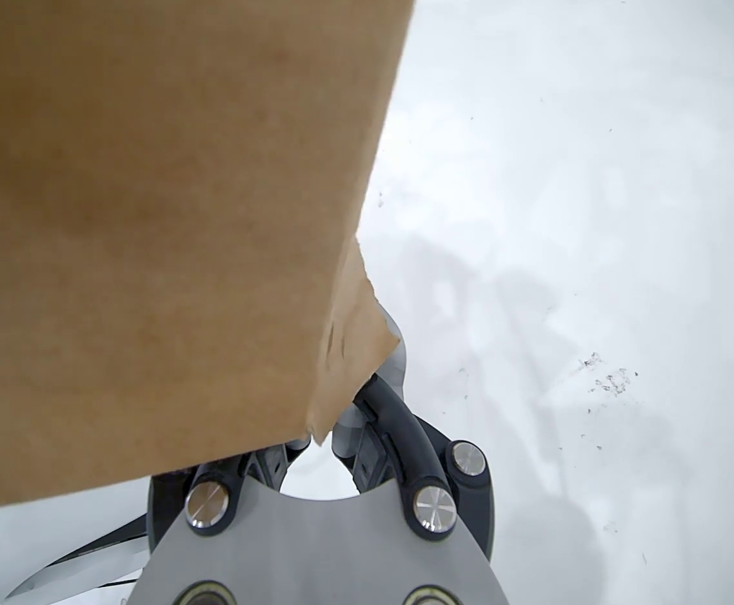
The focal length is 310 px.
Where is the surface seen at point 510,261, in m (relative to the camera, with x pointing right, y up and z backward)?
(0.090, 0.026, -0.206)

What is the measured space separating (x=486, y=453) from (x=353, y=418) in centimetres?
14.3

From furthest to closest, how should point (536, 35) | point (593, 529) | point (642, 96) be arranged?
1. point (536, 35)
2. point (642, 96)
3. point (593, 529)

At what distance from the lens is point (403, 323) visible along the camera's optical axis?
0.231m

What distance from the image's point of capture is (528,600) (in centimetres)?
16.7

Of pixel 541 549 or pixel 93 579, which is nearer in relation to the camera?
pixel 541 549

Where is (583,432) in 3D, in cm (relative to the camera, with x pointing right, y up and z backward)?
(11.5, -7.1, -17.3)

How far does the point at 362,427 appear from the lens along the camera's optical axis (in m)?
0.085

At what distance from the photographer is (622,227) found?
0.597 ft

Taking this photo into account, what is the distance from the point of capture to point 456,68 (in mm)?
249

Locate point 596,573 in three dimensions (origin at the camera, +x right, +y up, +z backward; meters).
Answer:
(0.118, -0.138, -0.157)

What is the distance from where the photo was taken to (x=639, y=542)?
0.152 meters

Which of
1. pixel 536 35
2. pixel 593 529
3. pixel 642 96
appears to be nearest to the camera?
pixel 593 529

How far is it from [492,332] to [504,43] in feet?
0.735

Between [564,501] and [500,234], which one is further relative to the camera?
[500,234]

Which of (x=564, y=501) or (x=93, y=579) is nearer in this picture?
(x=564, y=501)

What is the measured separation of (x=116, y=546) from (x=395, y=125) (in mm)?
473

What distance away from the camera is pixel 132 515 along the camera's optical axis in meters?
0.265

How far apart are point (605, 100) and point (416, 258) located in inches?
6.22

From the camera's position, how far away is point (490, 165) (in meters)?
0.223

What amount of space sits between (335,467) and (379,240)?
179 mm

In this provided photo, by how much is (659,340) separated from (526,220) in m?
0.097

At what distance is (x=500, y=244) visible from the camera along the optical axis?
211 millimetres
